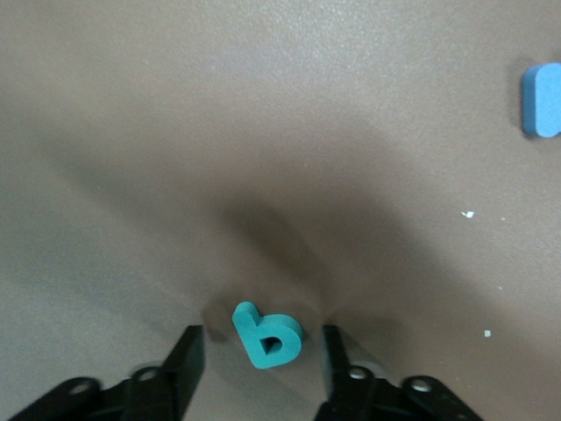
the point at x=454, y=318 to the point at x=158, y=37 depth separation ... 1.1 inches.
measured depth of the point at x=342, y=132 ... 5.0 inches.
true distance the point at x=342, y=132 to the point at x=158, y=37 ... 2.9 inches.
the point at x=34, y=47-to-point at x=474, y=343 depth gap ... 1.1 inches.
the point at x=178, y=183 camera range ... 5.4 inches.
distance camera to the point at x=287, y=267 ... 5.7 inches.
